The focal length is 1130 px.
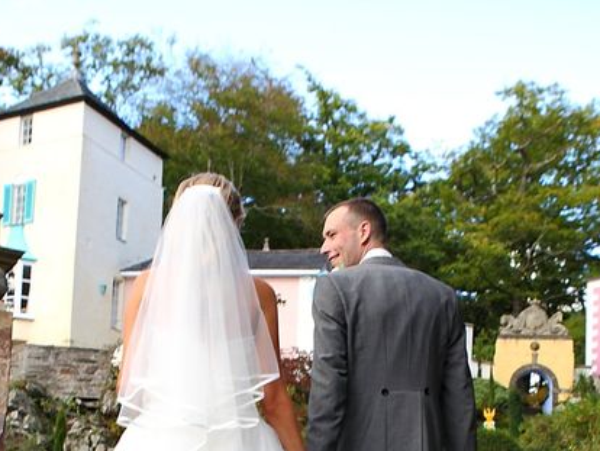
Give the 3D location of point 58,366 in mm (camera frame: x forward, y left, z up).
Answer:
(29992, 6375, -3711)

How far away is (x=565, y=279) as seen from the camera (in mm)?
45287

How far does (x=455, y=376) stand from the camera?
5.14 metres

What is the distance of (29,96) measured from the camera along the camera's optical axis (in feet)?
129

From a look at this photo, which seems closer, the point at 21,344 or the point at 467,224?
the point at 21,344

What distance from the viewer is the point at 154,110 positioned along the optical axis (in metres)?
44.5

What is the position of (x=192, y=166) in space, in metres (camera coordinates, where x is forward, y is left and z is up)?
(43.16, 4.12, 2.27)

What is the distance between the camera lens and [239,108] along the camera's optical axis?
1696 inches

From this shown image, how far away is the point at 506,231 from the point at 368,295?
38.1 m

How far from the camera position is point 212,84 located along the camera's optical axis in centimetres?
4408

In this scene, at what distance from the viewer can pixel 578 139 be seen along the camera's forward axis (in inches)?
1816

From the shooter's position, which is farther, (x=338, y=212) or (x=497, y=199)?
(x=497, y=199)

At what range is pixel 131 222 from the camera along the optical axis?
3907cm

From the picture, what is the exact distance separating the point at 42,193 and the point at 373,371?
3264 centimetres

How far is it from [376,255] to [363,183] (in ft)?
131

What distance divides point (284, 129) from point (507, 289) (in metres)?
10.5

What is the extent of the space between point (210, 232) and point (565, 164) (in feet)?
141

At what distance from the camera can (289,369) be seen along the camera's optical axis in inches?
1052

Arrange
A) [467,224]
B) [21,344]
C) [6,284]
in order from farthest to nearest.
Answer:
[467,224]
[21,344]
[6,284]

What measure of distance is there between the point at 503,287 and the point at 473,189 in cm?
486

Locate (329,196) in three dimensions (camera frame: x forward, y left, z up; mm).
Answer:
(44425, -1162, 1137)

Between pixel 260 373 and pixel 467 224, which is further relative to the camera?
pixel 467 224

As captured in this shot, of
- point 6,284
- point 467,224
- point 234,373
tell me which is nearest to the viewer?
point 234,373
